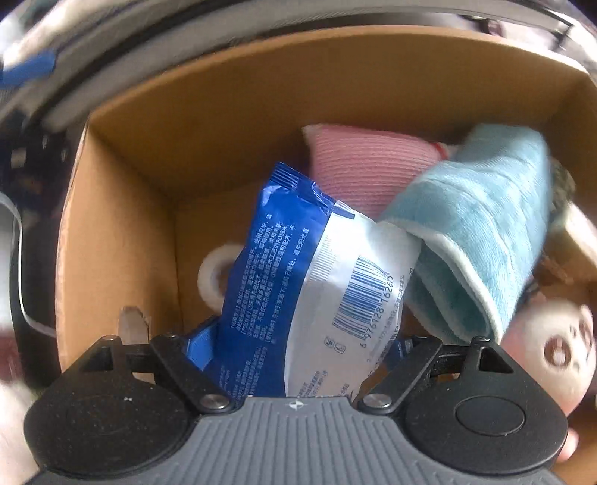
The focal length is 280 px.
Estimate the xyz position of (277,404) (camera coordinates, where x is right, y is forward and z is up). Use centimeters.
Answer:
(-0.5, 6.3, -3.8)

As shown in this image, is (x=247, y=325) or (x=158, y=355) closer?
(x=158, y=355)

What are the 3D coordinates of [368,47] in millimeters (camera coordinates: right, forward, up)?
(34, 103, 99)

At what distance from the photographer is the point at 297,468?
0.136 feet

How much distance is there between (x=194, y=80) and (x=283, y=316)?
115 mm

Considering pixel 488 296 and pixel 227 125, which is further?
pixel 227 125

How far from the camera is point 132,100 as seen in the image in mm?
103

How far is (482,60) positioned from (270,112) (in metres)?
0.13

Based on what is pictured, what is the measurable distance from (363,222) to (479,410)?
0.09 metres

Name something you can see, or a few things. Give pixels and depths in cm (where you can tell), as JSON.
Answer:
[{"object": "folded teal towel", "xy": [481, 231], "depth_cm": 9.9}, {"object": "pink plush toy", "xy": [548, 347]}, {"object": "cardboard box", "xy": [123, 231]}, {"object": "pink ribbed cloth", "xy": [365, 164], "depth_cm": 14.6}, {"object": "soft blue-and-white packet", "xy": [309, 298], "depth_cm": 11.2}]

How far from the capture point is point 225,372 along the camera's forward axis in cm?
11.4

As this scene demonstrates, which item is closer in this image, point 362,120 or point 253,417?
point 253,417

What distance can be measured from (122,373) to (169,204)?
5.97 inches

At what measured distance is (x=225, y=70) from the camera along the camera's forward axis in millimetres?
105

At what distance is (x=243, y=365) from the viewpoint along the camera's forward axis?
0.11 m

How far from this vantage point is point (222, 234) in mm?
190

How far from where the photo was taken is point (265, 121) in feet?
0.47

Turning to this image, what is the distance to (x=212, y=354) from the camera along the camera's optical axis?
0.12 m
